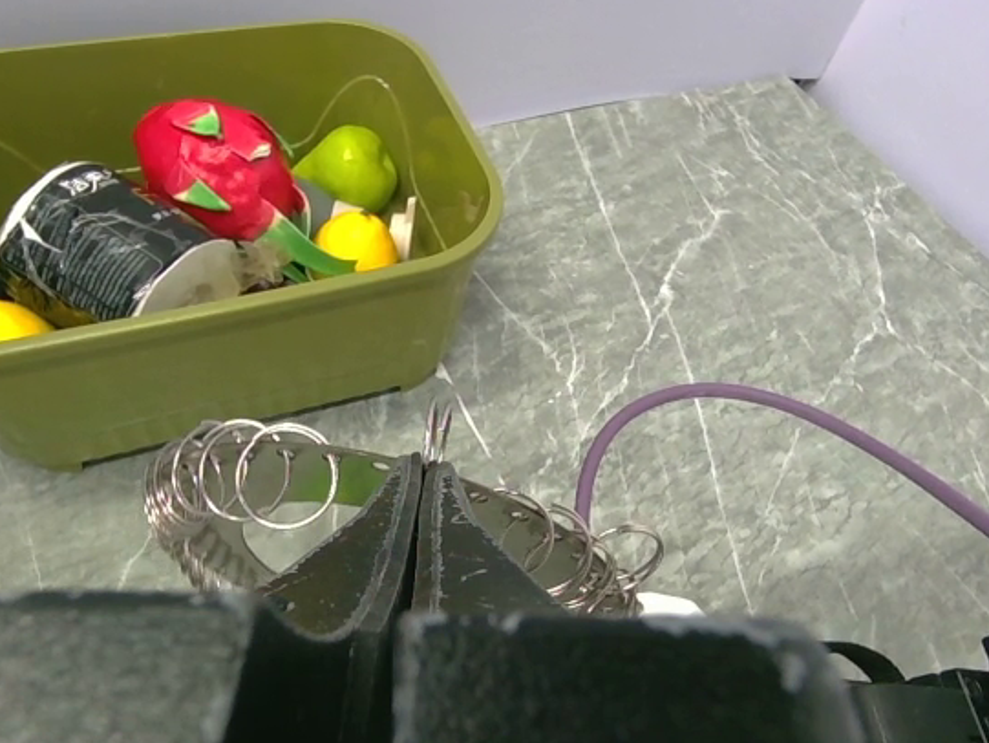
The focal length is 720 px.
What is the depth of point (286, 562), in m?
0.478
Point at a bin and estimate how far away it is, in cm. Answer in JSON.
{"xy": [70, 398], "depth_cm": 42.1}
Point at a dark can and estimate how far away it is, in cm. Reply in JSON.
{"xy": [86, 247], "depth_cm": 40.5}
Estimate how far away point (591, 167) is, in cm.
75.8
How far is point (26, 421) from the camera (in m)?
0.430
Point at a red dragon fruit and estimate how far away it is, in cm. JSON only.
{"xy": [209, 154], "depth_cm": 47.1}
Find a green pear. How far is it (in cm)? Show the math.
Position in the image: (351, 165)
Opposite edges: (318, 144), (394, 187)
Apparent size = sqrt((394 - 318)**2 + (187 - 144)**2) = 87 px
Physical size ~ 7.2 cm
Depth = focal length * physical size / apparent size = 720 * 7.2 / 87 = 59.6 cm
